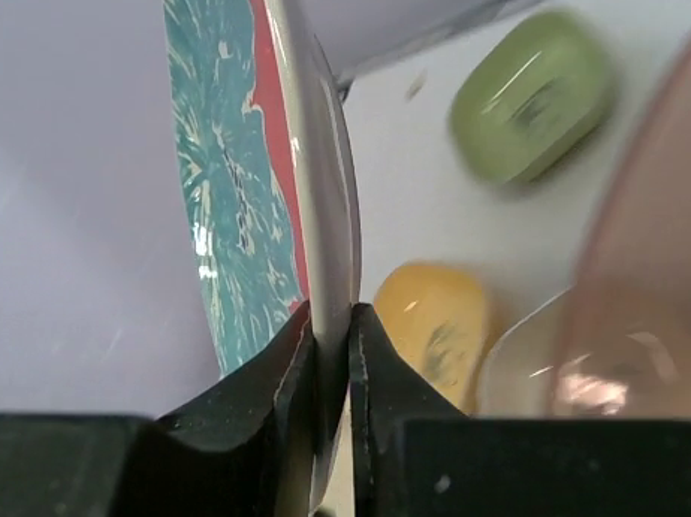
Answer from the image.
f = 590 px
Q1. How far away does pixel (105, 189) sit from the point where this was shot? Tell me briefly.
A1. It's roughly 782 millimetres from the lens.

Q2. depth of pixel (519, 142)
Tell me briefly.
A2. The camera is 508 millimetres from pixel (519, 142).

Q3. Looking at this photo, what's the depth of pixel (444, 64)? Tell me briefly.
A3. Around 648 millimetres.

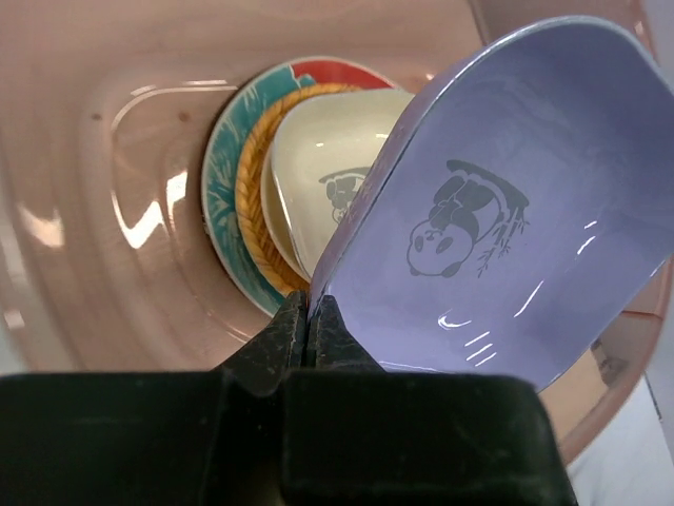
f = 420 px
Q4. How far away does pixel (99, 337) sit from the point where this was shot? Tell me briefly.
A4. It's roughly 275 millimetres from the lens.

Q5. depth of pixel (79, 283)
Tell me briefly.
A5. The camera is 271 millimetres from pixel (79, 283).

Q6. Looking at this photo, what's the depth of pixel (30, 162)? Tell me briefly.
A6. Around 262 millimetres.

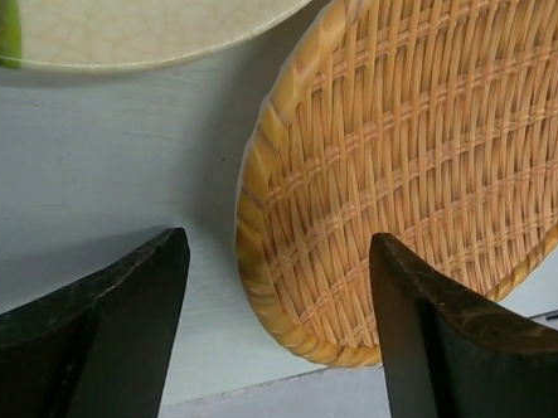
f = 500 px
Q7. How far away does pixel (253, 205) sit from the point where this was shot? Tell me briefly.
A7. It's roughly 132 millimetres from the lens.

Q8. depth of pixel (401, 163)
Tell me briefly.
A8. The camera is 166 millimetres from pixel (401, 163).

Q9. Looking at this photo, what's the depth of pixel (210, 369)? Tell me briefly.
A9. Around 197 millimetres.

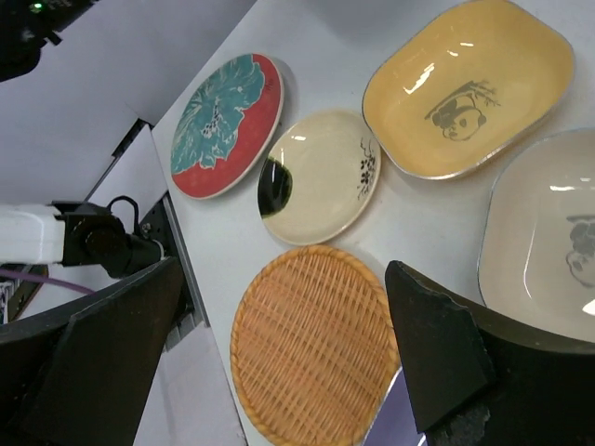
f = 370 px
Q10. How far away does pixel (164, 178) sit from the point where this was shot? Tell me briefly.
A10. It's roughly 590 millimetres from the lens.

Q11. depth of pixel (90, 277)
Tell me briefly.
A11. The camera is 644 millimetres from pixel (90, 277).

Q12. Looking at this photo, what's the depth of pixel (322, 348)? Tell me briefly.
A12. Around 323 millimetres.

